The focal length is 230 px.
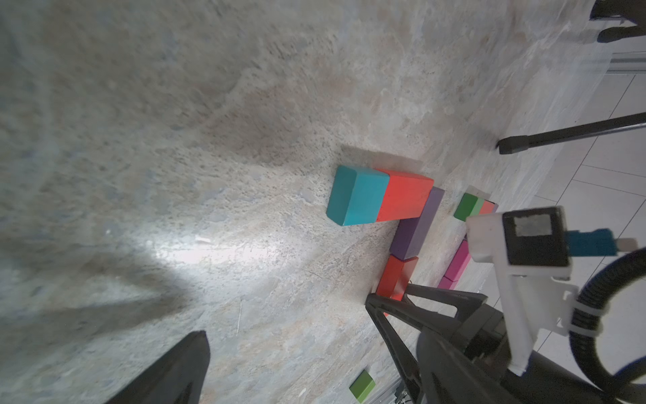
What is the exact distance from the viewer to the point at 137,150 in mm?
70

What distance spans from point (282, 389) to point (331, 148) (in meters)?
0.179

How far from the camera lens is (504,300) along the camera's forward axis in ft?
0.460

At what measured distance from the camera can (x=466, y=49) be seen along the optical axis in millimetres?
153

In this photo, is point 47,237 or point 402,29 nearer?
point 47,237

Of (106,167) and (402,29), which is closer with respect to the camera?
(106,167)

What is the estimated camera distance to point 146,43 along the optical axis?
0.062 m

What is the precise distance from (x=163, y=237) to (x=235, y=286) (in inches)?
1.68

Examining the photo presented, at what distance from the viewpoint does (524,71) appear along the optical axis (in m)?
0.228

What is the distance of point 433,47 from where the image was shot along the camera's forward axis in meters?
0.133

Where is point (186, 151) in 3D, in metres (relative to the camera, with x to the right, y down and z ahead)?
(-0.044, -0.020, 0.078)

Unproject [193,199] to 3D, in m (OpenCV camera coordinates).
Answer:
(-0.046, -0.005, 0.085)

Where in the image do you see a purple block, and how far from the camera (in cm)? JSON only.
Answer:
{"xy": [416, 227], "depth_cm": 18.2}

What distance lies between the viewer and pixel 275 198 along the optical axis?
107mm

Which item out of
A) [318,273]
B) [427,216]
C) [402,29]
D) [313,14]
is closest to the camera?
[313,14]

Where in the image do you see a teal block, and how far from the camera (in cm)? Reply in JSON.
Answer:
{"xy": [356, 196], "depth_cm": 12.1}

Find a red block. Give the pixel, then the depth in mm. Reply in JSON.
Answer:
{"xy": [405, 199], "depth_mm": 153}

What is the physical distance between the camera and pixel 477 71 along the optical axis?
0.174 m

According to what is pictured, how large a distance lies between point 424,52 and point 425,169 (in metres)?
0.081

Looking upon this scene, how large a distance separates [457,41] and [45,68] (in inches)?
7.59
